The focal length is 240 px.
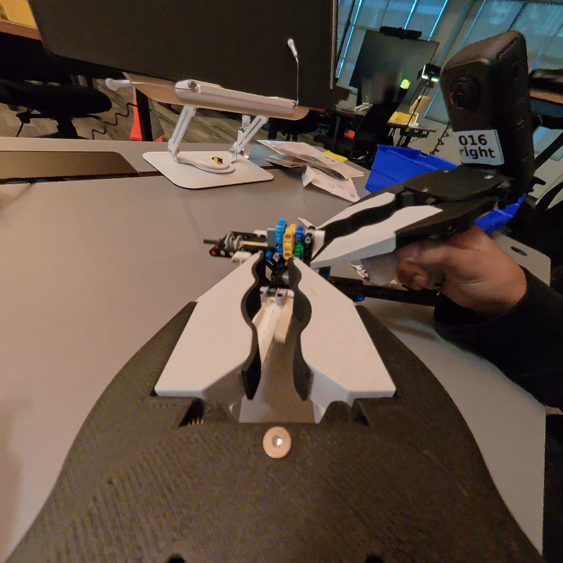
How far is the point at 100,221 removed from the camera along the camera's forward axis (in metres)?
0.285

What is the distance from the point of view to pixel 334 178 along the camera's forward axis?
60.2cm

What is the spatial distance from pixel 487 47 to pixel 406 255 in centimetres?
13.3

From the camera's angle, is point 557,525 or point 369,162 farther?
point 369,162

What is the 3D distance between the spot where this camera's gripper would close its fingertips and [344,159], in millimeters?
822

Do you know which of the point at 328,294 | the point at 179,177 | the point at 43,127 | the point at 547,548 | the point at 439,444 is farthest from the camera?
the point at 43,127

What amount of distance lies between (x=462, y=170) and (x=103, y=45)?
37.7 cm

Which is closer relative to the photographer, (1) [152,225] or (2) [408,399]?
(2) [408,399]

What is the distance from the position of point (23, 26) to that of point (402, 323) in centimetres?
172.2

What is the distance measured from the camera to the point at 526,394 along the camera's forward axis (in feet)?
0.791

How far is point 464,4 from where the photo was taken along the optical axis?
14.372 feet

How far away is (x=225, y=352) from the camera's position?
0.244 feet

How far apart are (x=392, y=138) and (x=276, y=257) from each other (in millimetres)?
5106

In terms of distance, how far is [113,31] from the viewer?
25.0 centimetres

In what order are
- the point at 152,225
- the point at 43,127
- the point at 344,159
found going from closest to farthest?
1. the point at 152,225
2. the point at 344,159
3. the point at 43,127

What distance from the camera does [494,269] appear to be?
0.198 metres

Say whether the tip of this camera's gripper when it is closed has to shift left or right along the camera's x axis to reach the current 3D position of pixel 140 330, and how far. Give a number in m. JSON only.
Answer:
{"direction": "left", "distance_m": 0.117}

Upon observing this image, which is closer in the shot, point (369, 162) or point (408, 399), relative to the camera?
point (408, 399)

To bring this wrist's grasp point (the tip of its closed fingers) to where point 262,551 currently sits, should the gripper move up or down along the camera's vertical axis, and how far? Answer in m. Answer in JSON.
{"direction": "down", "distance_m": 0.057}

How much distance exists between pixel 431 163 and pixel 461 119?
0.593 m

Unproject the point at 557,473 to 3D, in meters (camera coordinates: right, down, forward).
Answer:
(0.228, 0.159, 0.195)

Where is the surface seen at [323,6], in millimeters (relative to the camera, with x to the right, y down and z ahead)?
(74, -483, 415)

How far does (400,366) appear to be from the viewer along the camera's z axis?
0.071 m

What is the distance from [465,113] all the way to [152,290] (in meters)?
0.298

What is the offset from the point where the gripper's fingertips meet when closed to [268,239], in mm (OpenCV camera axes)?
(-12, -22, 52)

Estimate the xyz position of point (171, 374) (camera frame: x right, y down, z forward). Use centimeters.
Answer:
(-3.2, 2.7, 6.8)

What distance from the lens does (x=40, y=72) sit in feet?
4.493
